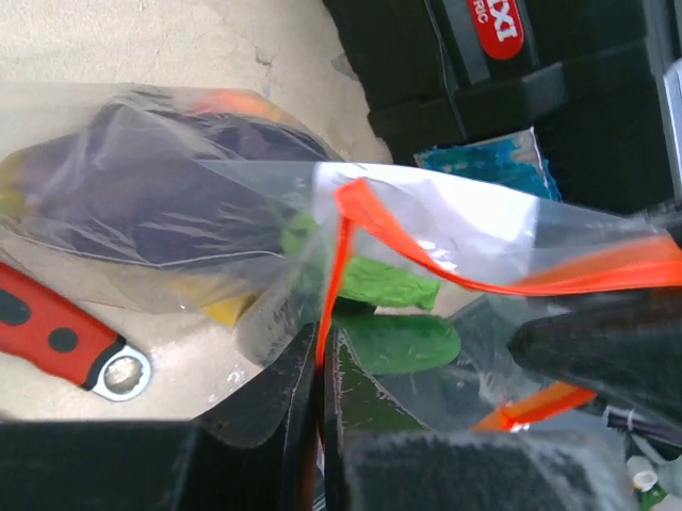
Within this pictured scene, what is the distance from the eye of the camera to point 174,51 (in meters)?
0.280

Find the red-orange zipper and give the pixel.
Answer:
[402, 240]

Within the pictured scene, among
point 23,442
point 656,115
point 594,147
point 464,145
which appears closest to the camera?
point 23,442

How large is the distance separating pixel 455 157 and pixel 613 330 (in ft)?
0.706

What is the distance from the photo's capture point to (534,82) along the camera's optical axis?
247 millimetres

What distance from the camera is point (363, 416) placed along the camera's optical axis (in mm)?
77

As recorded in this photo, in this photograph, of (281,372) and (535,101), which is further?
(535,101)

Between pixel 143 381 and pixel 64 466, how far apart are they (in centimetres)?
26.6

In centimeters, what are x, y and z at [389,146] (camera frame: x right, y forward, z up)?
(4.0, 37.5, 8.9)

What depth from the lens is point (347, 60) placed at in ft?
1.183

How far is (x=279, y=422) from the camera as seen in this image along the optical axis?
0.073m

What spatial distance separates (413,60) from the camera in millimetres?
294

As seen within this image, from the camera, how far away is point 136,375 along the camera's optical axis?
272 mm

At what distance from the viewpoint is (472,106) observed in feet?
0.899

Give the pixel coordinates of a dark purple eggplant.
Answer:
(135, 192)

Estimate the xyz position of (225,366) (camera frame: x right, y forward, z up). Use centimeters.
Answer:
(-7.8, 31.2, -7.6)

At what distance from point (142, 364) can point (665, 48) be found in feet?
1.094

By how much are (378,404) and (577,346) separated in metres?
0.052

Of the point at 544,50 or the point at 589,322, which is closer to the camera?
the point at 589,322
